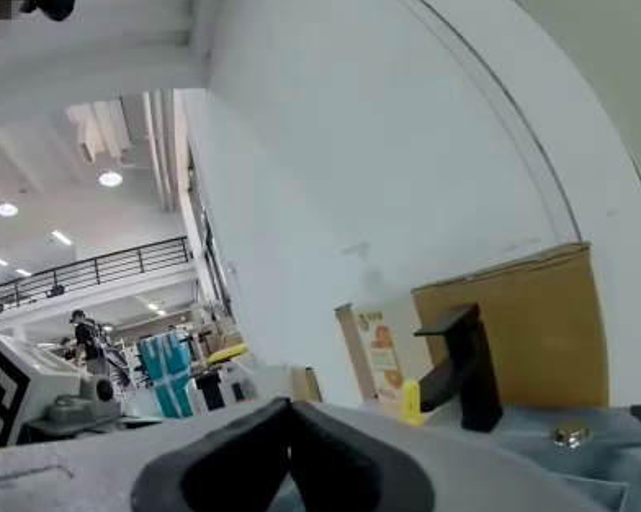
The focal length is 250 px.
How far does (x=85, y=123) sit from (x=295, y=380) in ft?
18.32

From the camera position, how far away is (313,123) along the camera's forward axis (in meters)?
0.68

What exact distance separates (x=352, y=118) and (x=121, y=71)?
1.55m

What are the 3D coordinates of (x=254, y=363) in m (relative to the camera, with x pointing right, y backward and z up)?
(-0.569, -1.987, -0.951)

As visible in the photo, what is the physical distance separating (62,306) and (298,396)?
6602mm

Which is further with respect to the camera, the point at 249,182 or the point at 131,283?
the point at 131,283

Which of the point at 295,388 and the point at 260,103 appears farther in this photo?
the point at 295,388

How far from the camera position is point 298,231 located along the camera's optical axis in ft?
2.92

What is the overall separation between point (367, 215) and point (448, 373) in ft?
1.33

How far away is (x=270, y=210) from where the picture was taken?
1.06 m

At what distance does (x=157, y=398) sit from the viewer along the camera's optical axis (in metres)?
1.76

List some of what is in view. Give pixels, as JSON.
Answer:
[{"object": "brush", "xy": [411, 399]}]

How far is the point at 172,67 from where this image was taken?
119.9 cm

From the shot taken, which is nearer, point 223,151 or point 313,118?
point 313,118

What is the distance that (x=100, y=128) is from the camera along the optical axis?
133.09 inches

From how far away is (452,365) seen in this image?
0.27m

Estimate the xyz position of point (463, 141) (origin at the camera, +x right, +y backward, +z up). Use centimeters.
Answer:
(23.2, -36.5, 18.5)

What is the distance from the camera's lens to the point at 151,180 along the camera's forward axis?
16.189 feet
